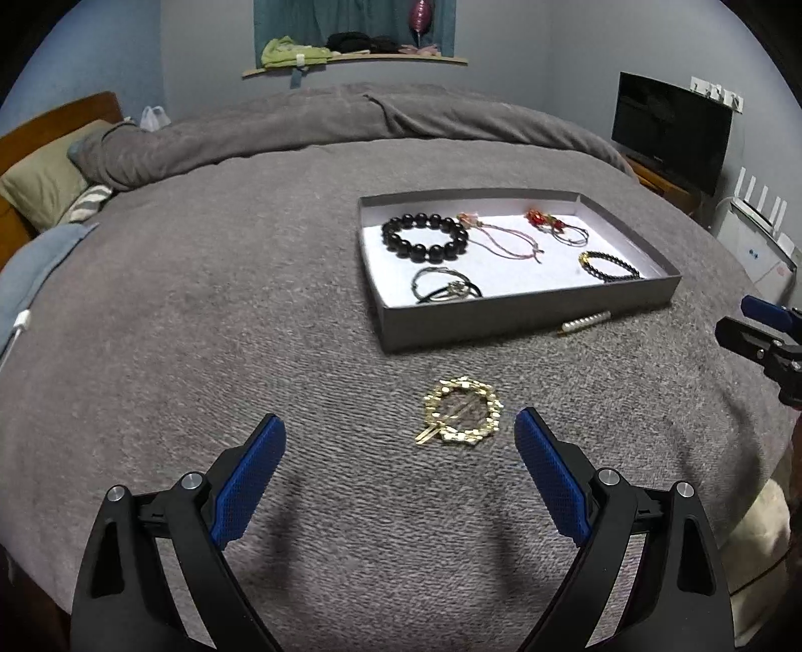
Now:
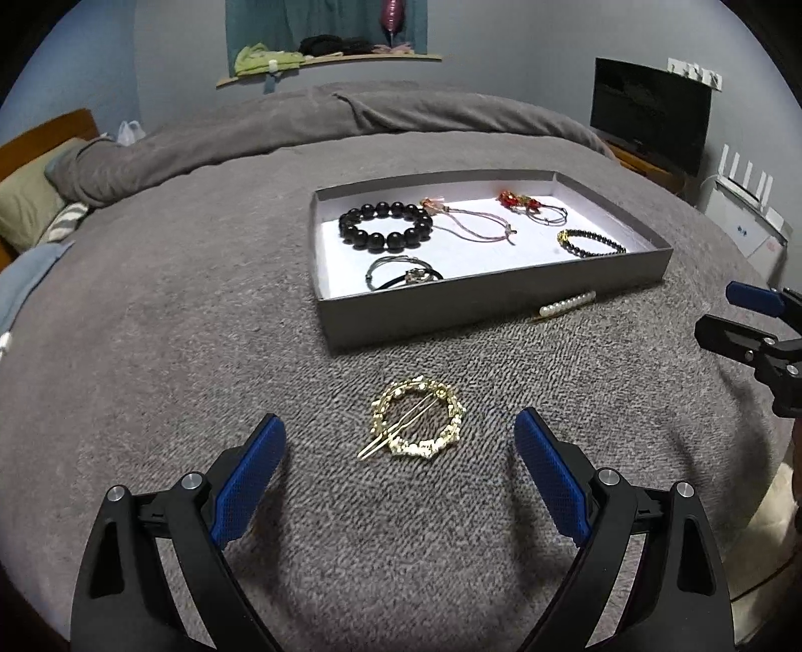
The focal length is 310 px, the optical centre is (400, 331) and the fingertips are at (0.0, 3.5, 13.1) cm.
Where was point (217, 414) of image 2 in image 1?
[280, 402]
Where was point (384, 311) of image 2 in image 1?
[434, 319]
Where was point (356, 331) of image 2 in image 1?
[409, 335]
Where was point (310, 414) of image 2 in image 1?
[370, 404]
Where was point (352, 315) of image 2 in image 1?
[408, 321]
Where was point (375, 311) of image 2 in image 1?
[427, 319]
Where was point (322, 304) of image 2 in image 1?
[386, 311]
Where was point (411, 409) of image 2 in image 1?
[457, 404]
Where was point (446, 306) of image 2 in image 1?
[485, 318]
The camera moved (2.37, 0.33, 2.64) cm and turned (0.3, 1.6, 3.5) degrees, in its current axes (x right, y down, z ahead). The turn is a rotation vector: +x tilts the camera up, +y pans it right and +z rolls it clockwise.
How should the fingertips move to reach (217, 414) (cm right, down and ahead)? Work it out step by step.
In image 1: (280, 402)
Lens distortion: too large to triangulate
Depth by eye ~ 13.7 cm
Right of the camera ~ -9.5 cm
Down from the camera ~ 4.3 cm
From the fingertips = (right, down, depth) - fingertips = (-9.5, 4.3, 13.7) - (0.0, 3.5, 13.1) = (-9.5, 0.8, 0.6) cm
Between the fingers? no
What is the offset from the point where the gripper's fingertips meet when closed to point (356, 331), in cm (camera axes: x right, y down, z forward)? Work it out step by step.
In image 1: (409, 335)
Lens distortion: small
Corrected for the turn = (409, 335) rotated by (-0.3, -1.6, -3.5) degrees = (401, 336)
Disparity in x = 401 - 356 = 45 px
Pixels from centre = 401 - 400 = 1 px
Depth = (focal length * move right - pixels from centre * move ahead) / disparity = (310 * 2.37 - 1 * 2.64) / 45 = (734.7 - 2.64) / 45 = 732.06 / 45 = 16.3 cm
Right of the camera = (x - centre x) * depth / focal length = (356 - 400) * 16.3 / 310 = -2.3 cm
Down from the camera = (y - centre y) * depth / focal length = (331 - 331) * 16.3 / 310 = 0.0 cm
From the fingertips = (right, down, depth) - fingertips = (-2.3, 0.0, 16.3) - (0.0, 3.5, 13.1) = (-2.3, -3.5, 3.2) cm
Between the fingers? no
